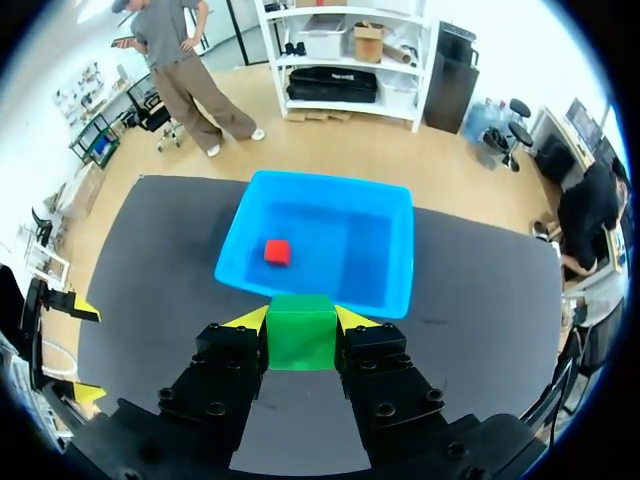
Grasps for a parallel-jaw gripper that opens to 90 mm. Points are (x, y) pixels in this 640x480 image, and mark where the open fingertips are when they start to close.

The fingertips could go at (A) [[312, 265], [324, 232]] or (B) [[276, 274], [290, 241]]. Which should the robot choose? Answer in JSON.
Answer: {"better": "B", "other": "misses"}

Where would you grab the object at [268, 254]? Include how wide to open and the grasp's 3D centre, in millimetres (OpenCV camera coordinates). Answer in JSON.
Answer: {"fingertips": [[262, 255], [298, 257]], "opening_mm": 54, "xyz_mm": [-40, 33, 302]}

